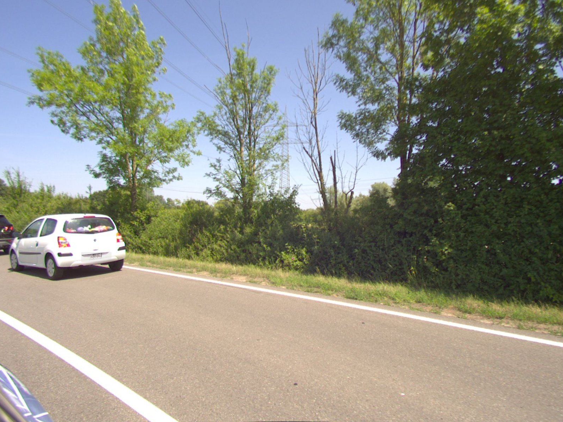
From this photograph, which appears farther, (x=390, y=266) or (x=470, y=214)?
(x=390, y=266)

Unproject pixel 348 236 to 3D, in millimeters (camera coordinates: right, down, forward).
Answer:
(1652, 616, 8538)

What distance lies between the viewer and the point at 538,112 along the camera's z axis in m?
5.93

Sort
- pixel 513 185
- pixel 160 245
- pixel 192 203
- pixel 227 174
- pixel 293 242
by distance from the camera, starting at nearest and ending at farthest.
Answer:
pixel 513 185, pixel 293 242, pixel 227 174, pixel 160 245, pixel 192 203

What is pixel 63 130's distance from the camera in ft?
53.9

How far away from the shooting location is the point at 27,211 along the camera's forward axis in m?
22.3

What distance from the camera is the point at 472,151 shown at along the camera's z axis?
6590 millimetres

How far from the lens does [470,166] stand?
22.0ft

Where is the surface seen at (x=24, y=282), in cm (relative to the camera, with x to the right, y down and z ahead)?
(-568, 154, 793)

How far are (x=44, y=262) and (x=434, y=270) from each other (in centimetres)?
857

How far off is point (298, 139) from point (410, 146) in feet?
12.2

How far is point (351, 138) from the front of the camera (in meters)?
9.68

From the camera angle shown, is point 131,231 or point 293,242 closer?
point 293,242

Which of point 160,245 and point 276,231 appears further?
point 160,245

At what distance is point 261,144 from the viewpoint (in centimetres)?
1184

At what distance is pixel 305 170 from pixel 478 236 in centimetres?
542

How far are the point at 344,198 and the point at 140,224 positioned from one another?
28.9 ft

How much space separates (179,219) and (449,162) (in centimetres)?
1147

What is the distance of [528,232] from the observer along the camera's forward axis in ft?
19.5

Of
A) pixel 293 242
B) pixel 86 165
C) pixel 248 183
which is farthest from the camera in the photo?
pixel 86 165

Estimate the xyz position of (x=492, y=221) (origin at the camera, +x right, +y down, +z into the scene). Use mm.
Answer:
(3812, 188, 6243)

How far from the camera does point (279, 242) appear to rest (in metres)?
9.96

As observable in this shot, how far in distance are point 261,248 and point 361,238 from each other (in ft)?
10.5
